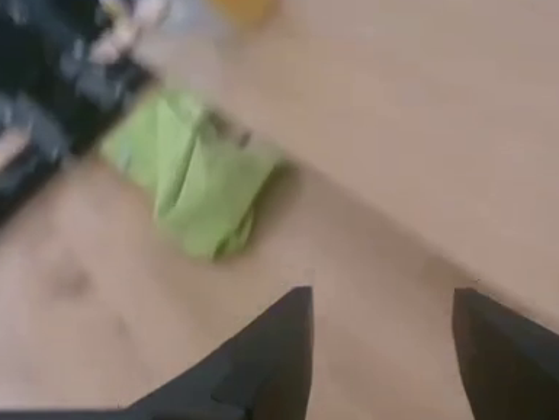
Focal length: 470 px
Distance from camera: which is greater, the spot at pixel (285, 276) or the spot at pixel (203, 98)?
spot at pixel (285, 276)
Judge whether the spot at pixel (58, 144) lies more than 400 mm away from the camera. (Y/N)
Y
Find the distance between the spot at pixel (201, 61) and the camera. Use millimeters.
363
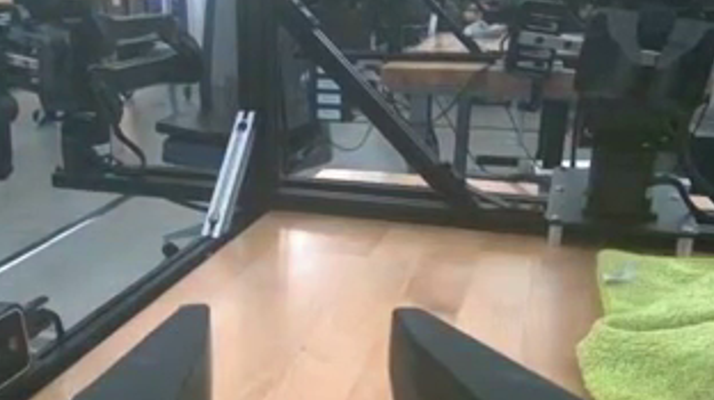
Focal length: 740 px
Distance from camera: which is greater, the spot at pixel (387, 314) or the spot at pixel (683, 353)?
spot at pixel (387, 314)
Judge whether the spot at pixel (291, 26) lies more than 500 mm away from the camera. (Y/N)
Y
Find the distance between the spot at pixel (493, 234) and the camera. Use millimeters.
803
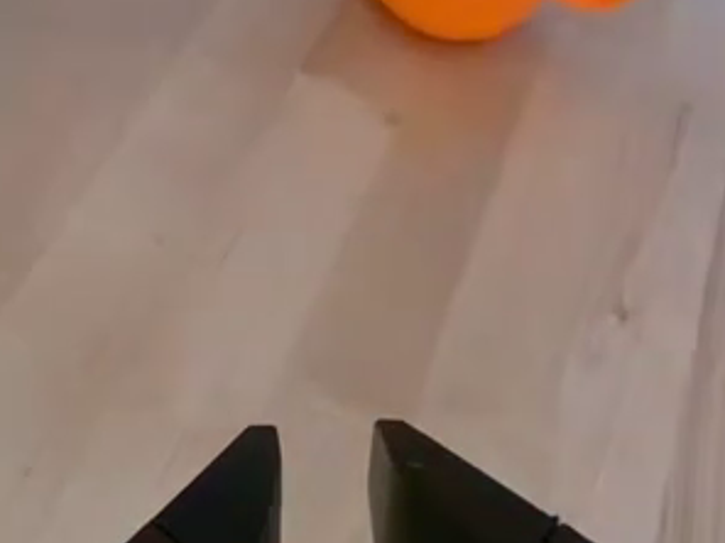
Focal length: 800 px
Distance from camera: which is greater, the spot at pixel (91, 292) or the spot at pixel (148, 52)?
spot at pixel (148, 52)
Judge whether the spot at pixel (246, 509) lies more than 200 mm away from the camera. (Y/N)
N
Find the distance between the spot at pixel (515, 270) and the camera. Use millimeters.
325
